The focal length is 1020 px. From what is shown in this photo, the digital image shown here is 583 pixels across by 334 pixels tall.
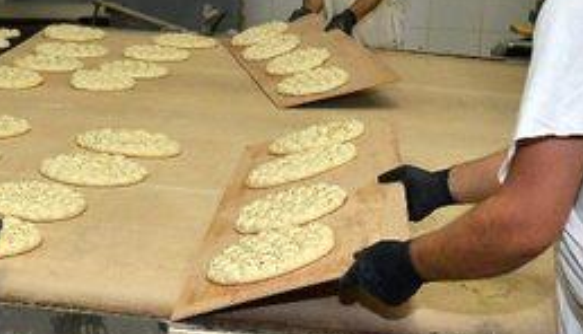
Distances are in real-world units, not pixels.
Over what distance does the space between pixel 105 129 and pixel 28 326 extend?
1260 mm

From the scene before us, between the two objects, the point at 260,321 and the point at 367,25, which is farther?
the point at 367,25

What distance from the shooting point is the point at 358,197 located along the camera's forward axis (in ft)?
7.65

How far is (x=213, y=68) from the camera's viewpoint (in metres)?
4.06

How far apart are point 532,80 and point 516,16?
4.65 meters

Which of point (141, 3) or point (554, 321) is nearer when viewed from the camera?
point (554, 321)

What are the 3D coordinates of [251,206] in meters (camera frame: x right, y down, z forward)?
(-0.09, 0.09, 2.39)

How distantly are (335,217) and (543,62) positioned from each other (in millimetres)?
798

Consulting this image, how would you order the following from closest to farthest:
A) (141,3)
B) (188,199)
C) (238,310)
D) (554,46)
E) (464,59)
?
(554,46), (238,310), (188,199), (464,59), (141,3)

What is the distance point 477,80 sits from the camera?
3925 millimetres

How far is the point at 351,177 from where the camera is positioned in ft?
8.40

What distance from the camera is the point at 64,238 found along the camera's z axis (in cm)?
228

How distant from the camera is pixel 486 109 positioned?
3504 millimetres

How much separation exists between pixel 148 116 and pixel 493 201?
1.87 meters

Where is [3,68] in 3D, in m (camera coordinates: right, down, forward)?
(-1.07, -0.37, 3.73)

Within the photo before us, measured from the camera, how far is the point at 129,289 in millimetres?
1994

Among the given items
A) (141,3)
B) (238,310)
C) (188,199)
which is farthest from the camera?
(141,3)

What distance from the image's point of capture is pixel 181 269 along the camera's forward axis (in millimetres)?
2114

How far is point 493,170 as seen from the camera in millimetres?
2189

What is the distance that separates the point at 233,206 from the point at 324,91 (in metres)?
1.06

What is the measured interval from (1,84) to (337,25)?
1.49 metres

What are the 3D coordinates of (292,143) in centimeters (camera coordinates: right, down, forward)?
(0, -7, 287)

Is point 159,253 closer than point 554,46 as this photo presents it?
No
